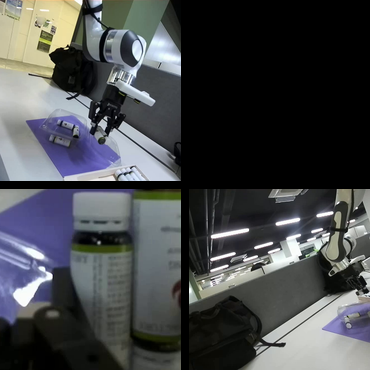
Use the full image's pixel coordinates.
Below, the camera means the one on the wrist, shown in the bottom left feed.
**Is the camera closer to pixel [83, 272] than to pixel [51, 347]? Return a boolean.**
False

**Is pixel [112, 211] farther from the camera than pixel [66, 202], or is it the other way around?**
Pixel [66, 202]

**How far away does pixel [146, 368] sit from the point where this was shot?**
6.4 inches

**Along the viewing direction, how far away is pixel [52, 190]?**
9.8 inches

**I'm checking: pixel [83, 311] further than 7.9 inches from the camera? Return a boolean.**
False

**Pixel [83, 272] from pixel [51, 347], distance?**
1.8 inches

